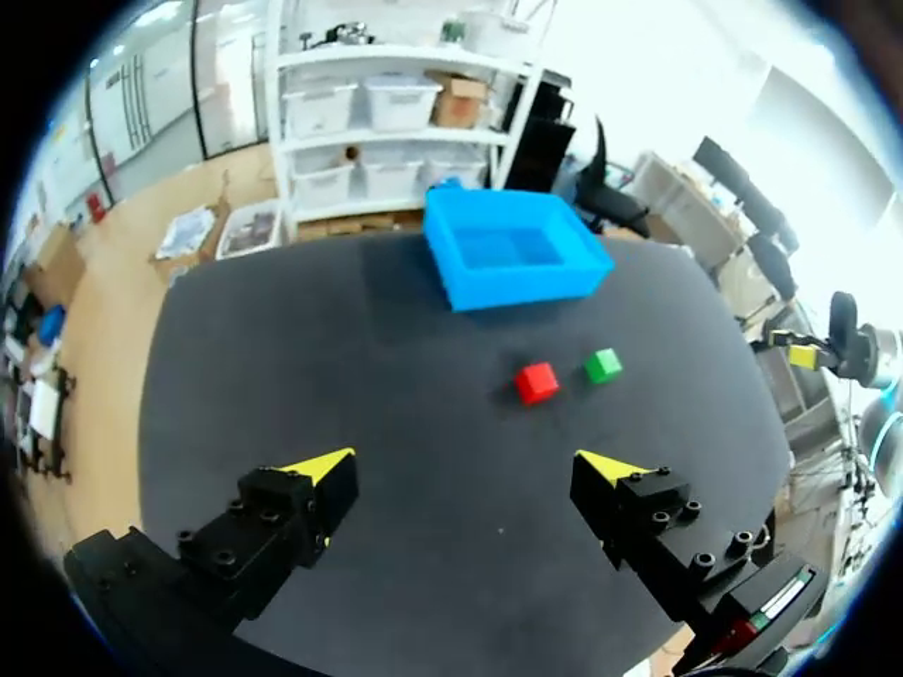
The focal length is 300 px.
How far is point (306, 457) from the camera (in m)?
0.228
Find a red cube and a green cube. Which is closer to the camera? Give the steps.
Red cube: pixel (538, 384), depth ≈ 29.2 cm
Green cube: pixel (603, 367), depth ≈ 32.3 cm
Depths: 29.2 < 32.3
Answer: red cube
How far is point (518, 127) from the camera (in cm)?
114.8
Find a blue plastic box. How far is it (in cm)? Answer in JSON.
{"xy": [510, 247], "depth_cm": 43.9}
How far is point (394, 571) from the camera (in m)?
0.194
